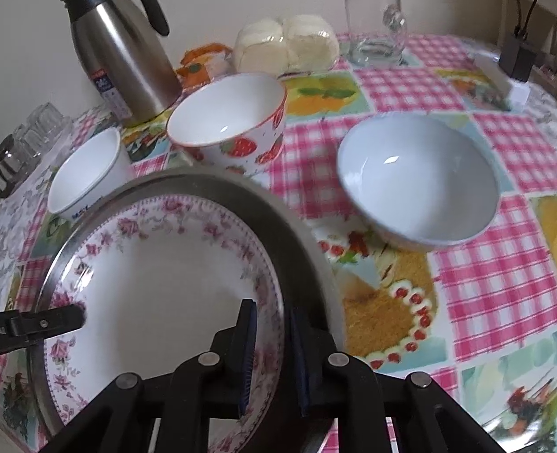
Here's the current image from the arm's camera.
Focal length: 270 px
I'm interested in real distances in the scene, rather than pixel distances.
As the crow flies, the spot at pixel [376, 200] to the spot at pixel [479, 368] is 5.6 inches.
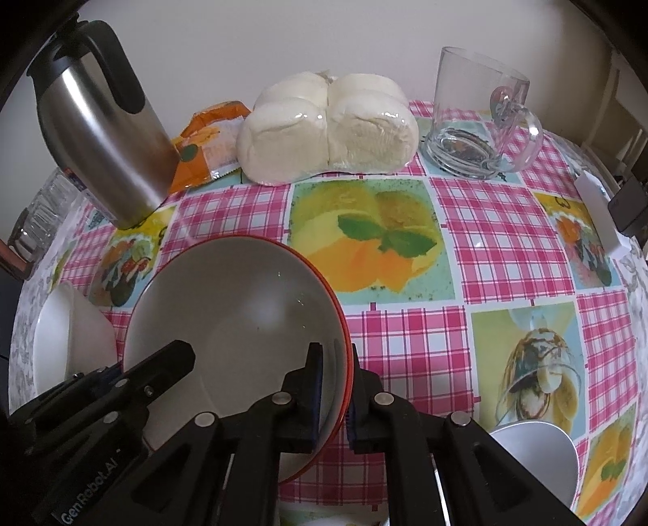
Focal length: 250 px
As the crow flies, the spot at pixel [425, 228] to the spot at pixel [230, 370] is 6.5 inches.
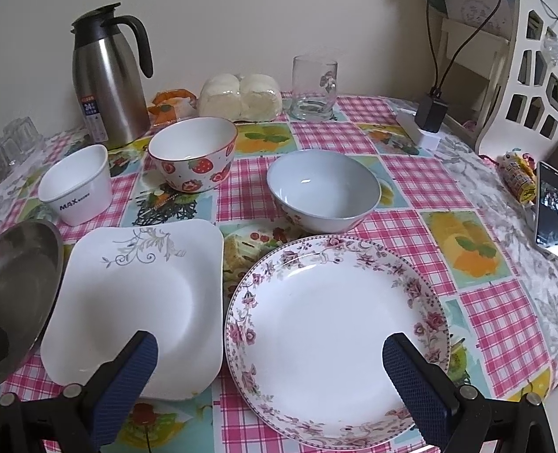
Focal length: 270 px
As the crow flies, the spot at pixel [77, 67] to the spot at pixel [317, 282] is 19.8 inches.
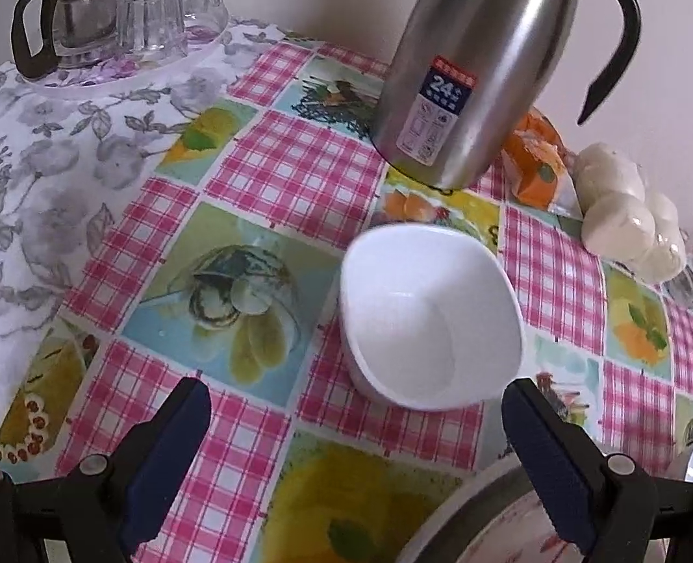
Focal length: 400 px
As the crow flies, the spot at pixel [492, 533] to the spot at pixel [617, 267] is 13.1 inches.
